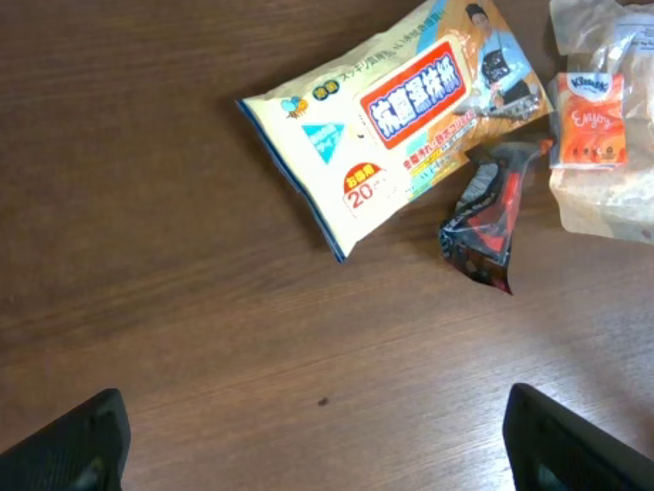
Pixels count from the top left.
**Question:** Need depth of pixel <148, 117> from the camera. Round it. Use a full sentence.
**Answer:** The photo places pixel <148, 117> at a depth of 0.34 m.

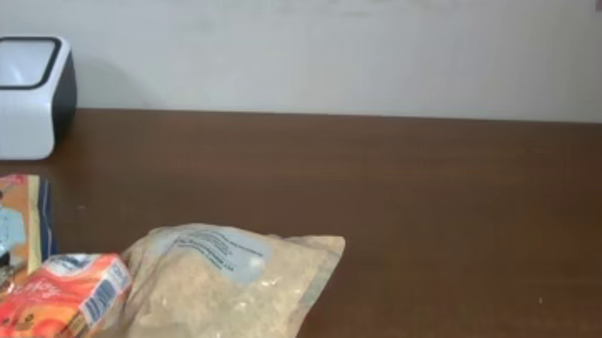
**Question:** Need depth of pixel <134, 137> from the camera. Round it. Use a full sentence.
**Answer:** The photo places pixel <134, 137> at a depth of 0.56 m.

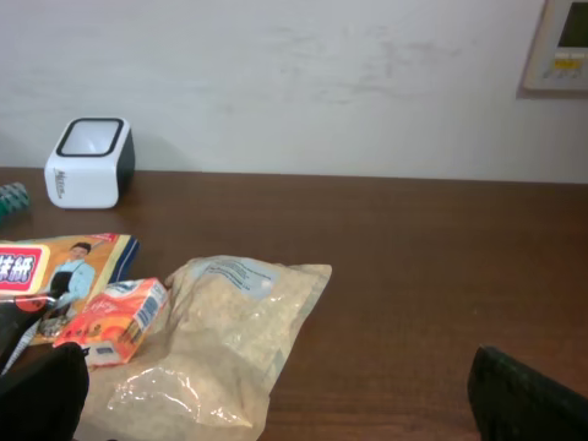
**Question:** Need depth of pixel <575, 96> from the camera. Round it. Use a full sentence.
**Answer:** The photo places pixel <575, 96> at a depth of 0.58 m.

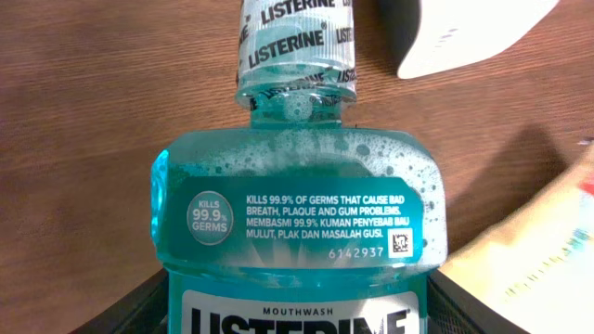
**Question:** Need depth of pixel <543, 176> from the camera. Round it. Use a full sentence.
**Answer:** The photo places pixel <543, 176> at a depth of 0.21 m.

